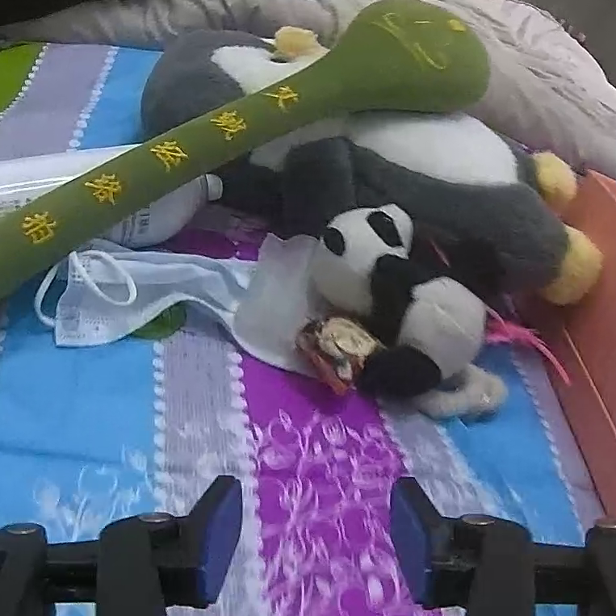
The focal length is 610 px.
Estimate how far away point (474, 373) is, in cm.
34.6
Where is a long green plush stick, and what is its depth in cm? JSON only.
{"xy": [405, 52], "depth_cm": 34.4}
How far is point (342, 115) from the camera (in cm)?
35.1
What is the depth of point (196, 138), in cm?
28.7
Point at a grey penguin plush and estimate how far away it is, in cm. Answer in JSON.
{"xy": [468, 187], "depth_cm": 34.2}
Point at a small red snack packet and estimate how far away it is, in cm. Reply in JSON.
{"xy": [333, 344], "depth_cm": 30.5}
